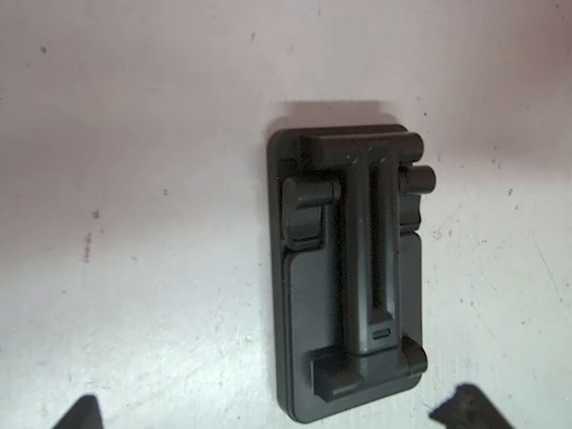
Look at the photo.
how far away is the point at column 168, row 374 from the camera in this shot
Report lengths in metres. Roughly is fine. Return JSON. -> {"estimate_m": 0.18}
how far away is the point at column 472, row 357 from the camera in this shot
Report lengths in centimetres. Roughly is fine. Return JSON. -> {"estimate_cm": 26}
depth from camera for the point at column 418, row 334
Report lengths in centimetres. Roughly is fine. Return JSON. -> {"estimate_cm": 22}
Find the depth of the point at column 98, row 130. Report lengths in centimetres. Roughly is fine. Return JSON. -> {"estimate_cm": 16}
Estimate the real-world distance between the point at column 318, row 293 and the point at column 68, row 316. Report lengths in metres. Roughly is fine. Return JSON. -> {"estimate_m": 0.09}
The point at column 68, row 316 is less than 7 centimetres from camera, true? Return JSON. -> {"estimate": false}
